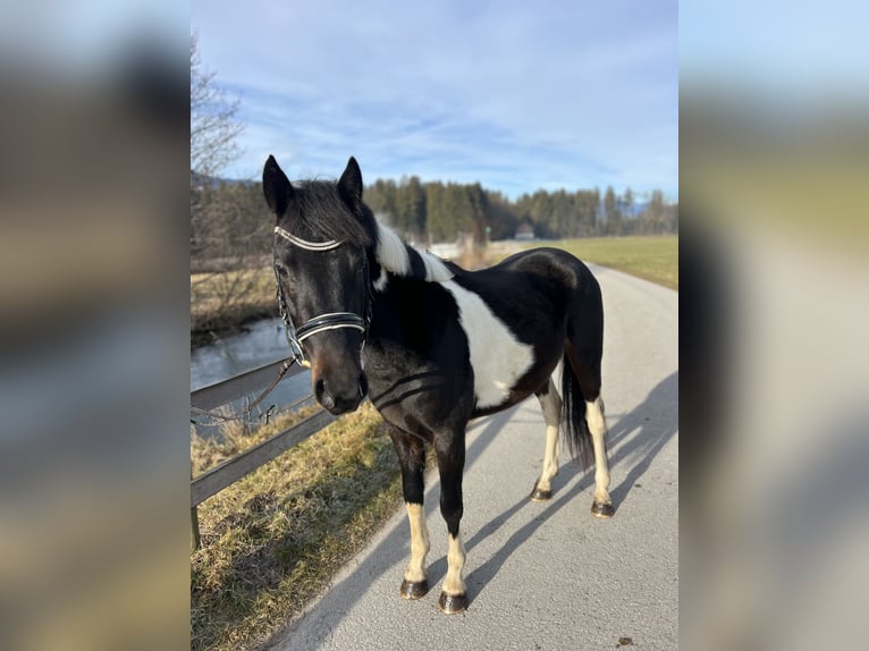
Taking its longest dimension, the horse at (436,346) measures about 7 feet.
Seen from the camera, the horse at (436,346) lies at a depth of 8 feet.
